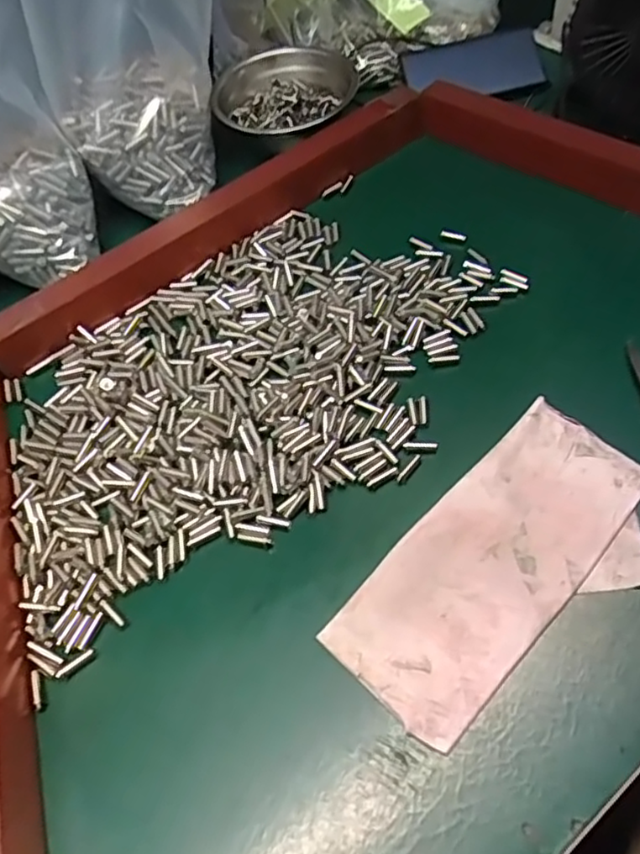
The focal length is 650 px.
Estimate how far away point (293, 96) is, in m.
0.57
